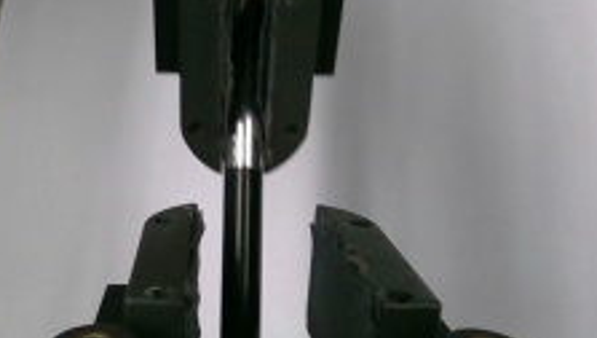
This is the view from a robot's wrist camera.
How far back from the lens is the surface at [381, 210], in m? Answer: 0.235
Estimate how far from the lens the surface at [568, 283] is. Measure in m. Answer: 0.233
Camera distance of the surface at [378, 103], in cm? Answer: 25.2
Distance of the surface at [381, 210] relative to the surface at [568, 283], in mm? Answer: 72
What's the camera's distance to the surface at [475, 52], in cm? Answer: 26.6
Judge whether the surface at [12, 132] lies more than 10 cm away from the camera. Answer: yes
